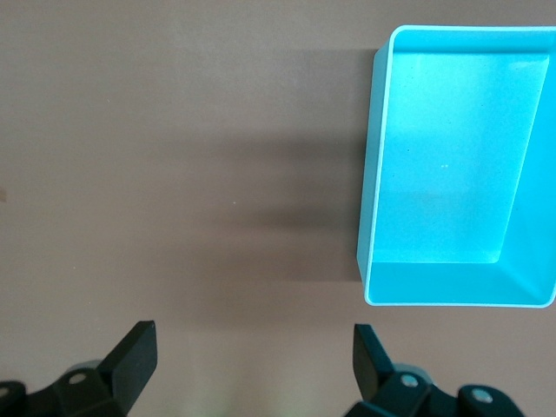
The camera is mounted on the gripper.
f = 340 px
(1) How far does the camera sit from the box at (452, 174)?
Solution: The camera sees the box at (452, 174) at a depth of 47cm.
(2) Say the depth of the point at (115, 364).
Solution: The z-distance from the camera to the point at (115, 364) is 11cm.
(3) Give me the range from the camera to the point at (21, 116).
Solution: The range from the camera to the point at (21, 116) is 45cm.
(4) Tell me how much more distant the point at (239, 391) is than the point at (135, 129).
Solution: In this image, the point at (239, 391) is behind the point at (135, 129) by roughly 15cm.
